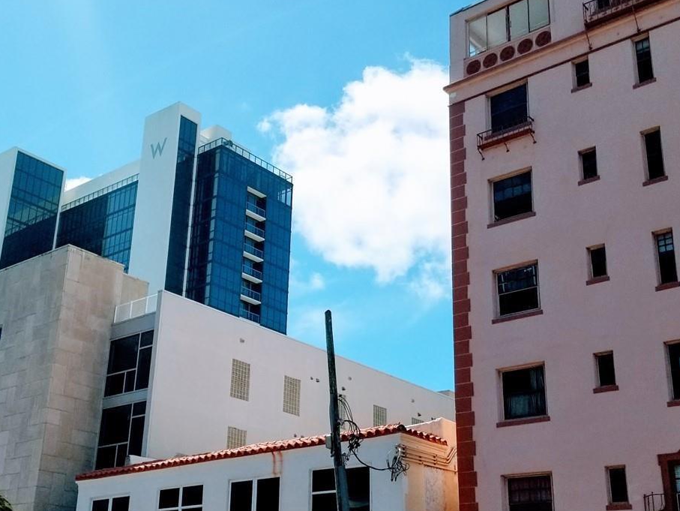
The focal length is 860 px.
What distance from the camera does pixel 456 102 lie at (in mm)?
31089

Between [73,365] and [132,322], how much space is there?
3.31 metres

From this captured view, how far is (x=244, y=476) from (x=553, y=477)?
1048 cm

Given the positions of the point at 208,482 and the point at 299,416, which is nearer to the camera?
the point at 208,482

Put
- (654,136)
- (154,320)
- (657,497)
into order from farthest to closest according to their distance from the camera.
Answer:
(154,320) → (654,136) → (657,497)

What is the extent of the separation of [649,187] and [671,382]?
579 cm

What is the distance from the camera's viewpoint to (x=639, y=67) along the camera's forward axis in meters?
27.0

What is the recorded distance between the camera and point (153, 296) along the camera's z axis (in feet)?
133

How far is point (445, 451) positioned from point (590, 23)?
1442 centimetres

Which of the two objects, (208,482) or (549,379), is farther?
(208,482)

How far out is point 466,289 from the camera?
28.2 m

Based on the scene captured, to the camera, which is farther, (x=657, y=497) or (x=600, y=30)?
(x=600, y=30)

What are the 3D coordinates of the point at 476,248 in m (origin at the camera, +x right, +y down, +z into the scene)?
(4.48, -0.21, 28.47)

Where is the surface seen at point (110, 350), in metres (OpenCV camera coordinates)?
(-11.04, 4.59, 41.24)

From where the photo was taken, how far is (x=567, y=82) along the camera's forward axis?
28.3m

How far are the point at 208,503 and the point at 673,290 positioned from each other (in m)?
16.7

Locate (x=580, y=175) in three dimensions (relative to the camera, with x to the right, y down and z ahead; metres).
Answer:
(7.44, -2.47, 26.94)

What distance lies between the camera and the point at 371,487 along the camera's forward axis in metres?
25.2

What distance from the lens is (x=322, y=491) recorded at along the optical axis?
26.6m

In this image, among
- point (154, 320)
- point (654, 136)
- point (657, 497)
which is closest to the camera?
point (657, 497)

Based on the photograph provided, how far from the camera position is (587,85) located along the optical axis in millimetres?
27775

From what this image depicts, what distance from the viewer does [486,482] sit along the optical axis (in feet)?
82.8

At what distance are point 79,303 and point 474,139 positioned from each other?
20.8 metres
